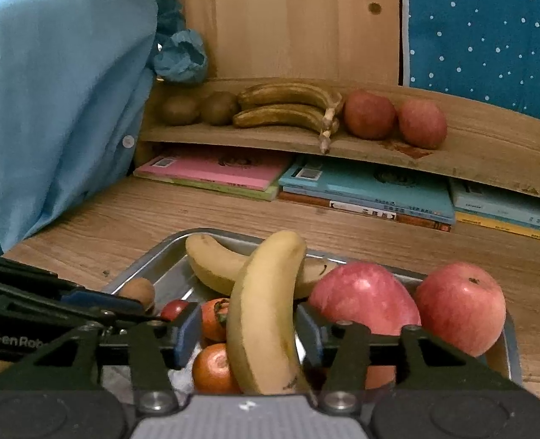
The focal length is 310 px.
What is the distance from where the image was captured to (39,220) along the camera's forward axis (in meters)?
0.314

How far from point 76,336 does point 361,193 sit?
0.321 metres

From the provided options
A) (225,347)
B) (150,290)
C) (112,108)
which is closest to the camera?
(225,347)

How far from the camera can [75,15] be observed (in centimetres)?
28.5

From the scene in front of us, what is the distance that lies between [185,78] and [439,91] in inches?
14.99

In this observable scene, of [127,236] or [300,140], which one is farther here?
[300,140]

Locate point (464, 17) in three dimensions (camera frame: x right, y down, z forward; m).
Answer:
(0.271, -0.279, 0.302)

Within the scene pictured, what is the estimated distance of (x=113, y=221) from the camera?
337 millimetres

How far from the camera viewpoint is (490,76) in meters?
0.335

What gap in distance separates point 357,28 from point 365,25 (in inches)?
0.49

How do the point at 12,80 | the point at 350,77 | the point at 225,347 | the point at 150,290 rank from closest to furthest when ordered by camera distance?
the point at 225,347 < the point at 150,290 < the point at 12,80 < the point at 350,77

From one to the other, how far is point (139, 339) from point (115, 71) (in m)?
0.407

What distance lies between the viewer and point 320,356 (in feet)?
0.302

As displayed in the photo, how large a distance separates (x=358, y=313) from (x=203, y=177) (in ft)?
1.022

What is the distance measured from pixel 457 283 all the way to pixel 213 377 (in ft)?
0.494

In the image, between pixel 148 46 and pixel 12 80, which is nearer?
pixel 12 80

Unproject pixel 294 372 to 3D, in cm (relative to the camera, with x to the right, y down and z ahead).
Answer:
(1.2, 7.2, 13.6)

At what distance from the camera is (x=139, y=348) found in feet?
0.244

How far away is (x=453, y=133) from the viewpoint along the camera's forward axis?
37.4cm

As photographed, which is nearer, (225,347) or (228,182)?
(225,347)

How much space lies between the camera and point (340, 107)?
37.3 centimetres

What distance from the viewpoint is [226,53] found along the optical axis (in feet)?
1.531

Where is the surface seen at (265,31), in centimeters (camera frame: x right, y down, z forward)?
(-0.3, -29.4, 42.9)
